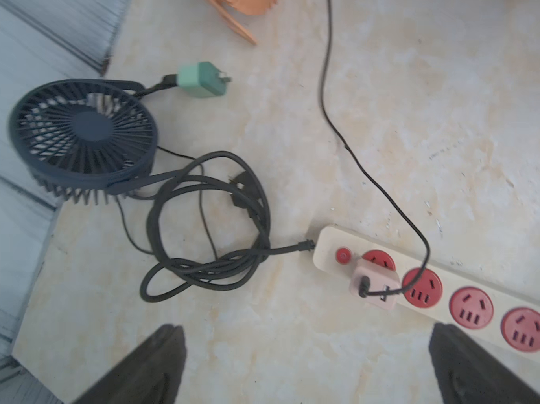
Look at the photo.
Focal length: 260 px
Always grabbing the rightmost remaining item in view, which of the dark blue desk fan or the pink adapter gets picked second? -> the dark blue desk fan
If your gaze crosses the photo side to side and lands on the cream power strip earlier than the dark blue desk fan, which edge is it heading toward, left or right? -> left
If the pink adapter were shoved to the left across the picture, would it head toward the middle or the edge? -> the middle
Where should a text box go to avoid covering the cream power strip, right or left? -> left
